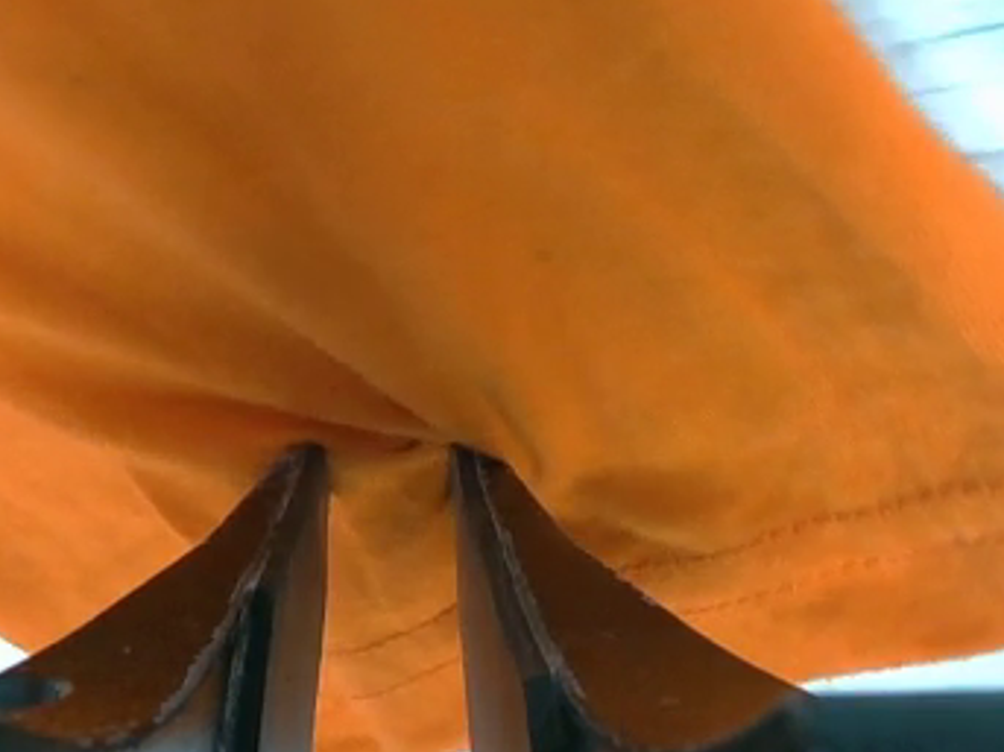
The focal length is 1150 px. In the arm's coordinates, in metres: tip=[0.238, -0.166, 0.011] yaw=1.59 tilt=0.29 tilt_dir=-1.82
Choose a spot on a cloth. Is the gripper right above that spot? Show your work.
Cloth: at (51, 68)
Spot straight below the gripper: (390, 463)
Gap right in the image: about -0.033 m
Gap up in the image: about 0.057 m
Image right, in the arm's axes = (cos(yaw), sin(yaw)) = (cos(1.59), sin(1.59)) = (-0.019, 1.000)
Image up, in the arm's axes = (-sin(yaw), cos(yaw)) = (-1.000, -0.019)
Move = gap right * image right + gap up * image up = -0.033 * (-0.019, 1.000) + 0.057 * (-1.000, -0.019) = (-0.056, -0.034) m
Goal = tip + move = (0.238, -0.166) + (-0.056, -0.034) = (0.182, -0.200) m
Distance to move = sqrt((-0.056)^2 + (-0.034)^2) = 0.066 m
Lined up (within 0.02 m)? 0.066 >= 0.02, so no
